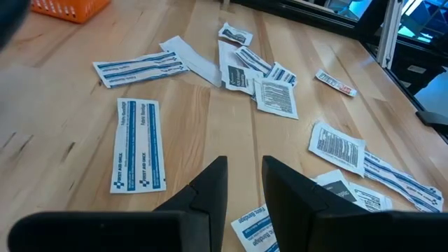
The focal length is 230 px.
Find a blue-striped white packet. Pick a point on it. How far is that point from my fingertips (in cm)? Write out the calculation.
Where the fingertips would meet: at (246, 167), depth ≈ 11.0 cm
Blue-striped white packet: at (138, 167), depth ≈ 16.0 cm
Forward = object depth - fingertip depth = 16.0 - 11.0 = 5.0 cm
Right of the fingertips ≈ -7.1 cm
Down from the fingertips ≈ 0.9 cm
Straight-line distance = √(forward² + right² + down²) = √(5.0² + (-7.1)² + 0.9²) = 8.7 cm
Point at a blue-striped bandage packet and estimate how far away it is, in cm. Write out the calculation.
Location: (253, 60)
Edges: (237, 49), (268, 73)
Size in the image = √((268 - 237)² + (73 - 49)²) = 39 px
Physical size ≈ 5.4 cm
Depth = focal length · physical size / size in the image = 230 · 5.4 / 39 = 31.8 cm
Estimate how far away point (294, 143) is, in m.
0.219
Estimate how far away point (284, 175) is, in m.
0.082
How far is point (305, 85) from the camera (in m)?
0.301
